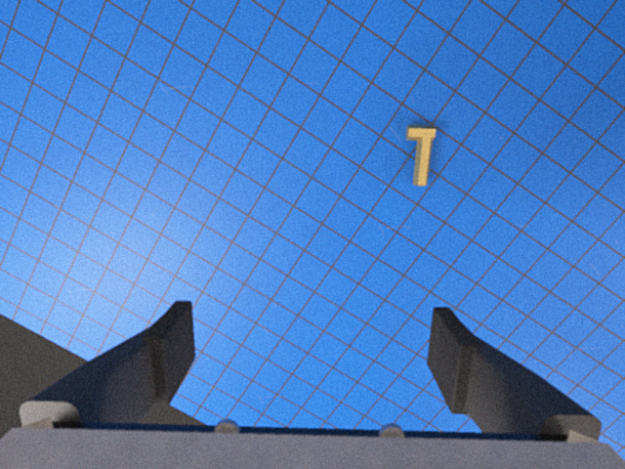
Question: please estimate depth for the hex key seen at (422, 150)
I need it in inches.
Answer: 8.7 in.

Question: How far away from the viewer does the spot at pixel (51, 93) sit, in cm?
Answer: 23.2 cm.

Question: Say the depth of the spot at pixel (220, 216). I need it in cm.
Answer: 24.9 cm.

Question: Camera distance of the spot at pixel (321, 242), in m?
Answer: 0.250 m.

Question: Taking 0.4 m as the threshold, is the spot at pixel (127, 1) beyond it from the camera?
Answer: No.

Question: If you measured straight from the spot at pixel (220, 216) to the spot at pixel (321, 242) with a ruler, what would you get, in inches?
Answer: 2.9 in.

